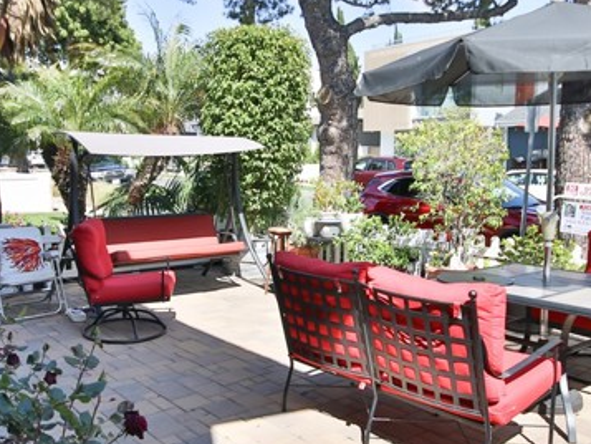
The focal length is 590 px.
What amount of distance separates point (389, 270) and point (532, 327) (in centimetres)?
220

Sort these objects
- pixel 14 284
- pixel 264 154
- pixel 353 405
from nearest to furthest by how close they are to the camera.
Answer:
pixel 353 405
pixel 14 284
pixel 264 154

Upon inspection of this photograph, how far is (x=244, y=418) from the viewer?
3519 mm

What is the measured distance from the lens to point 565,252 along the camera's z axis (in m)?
5.56

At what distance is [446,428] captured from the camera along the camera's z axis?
339 centimetres

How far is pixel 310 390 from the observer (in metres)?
3.96

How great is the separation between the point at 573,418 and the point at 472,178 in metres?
3.15

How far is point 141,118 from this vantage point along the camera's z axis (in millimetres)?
8653

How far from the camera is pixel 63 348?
4.77 metres

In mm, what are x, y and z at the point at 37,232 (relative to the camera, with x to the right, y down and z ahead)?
(-2676, 114, 5912)

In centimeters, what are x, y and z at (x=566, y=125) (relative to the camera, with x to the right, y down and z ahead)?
(318, -113, 708)

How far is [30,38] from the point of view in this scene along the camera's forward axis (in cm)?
933

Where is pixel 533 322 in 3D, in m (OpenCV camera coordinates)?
(1.84, 0.78, 4.65)

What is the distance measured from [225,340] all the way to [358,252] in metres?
1.77

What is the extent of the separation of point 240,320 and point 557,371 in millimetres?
3174

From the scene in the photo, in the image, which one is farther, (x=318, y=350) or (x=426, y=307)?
(x=318, y=350)

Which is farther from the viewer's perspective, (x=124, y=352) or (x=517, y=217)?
(x=517, y=217)

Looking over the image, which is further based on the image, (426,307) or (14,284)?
(14,284)

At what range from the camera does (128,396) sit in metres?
3.80

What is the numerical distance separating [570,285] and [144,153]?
3939 millimetres

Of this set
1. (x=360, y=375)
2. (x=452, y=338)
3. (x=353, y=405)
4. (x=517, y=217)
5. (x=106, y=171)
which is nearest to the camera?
(x=452, y=338)

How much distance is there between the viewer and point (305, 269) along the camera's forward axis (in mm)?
3232

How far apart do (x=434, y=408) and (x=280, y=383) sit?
1474mm
